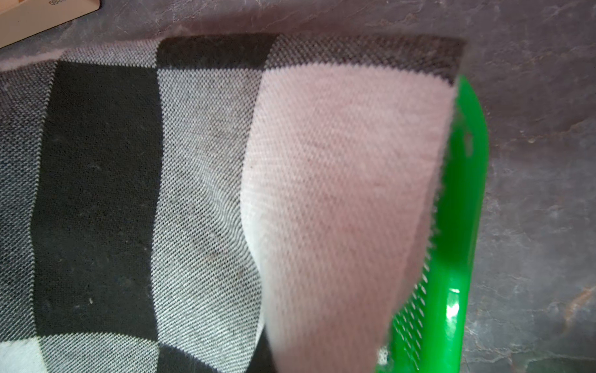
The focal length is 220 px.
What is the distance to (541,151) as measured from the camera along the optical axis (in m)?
0.192

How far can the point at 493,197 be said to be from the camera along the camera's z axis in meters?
0.204

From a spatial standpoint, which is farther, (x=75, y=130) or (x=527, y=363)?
(x=527, y=363)

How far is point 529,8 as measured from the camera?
18.8 centimetres

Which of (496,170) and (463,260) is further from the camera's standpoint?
(496,170)

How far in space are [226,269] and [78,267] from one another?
11.3 cm

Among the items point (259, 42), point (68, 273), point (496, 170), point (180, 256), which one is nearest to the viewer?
point (259, 42)

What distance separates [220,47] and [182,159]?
0.056 metres

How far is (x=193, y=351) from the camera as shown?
13.1cm

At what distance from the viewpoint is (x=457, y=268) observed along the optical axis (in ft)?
0.412

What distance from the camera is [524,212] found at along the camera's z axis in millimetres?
198

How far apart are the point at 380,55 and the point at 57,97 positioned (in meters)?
0.190

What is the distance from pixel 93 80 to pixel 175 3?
0.725ft

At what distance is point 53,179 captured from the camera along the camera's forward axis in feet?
0.459

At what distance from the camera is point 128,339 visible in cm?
14.7

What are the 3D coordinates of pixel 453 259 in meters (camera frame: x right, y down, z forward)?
(0.089, 0.039, 0.126)

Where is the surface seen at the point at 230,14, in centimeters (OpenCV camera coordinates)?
(-8.1, -19.4, 26.2)

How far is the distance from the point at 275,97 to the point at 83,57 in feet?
0.449

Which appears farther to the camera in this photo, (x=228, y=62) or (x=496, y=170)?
(x=496, y=170)

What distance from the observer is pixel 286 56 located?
95mm

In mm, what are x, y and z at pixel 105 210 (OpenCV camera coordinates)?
(-119, 14, 137)

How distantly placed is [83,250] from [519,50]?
0.370m

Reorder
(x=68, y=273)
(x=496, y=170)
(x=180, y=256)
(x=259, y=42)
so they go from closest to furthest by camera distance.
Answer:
(x=259, y=42), (x=180, y=256), (x=68, y=273), (x=496, y=170)
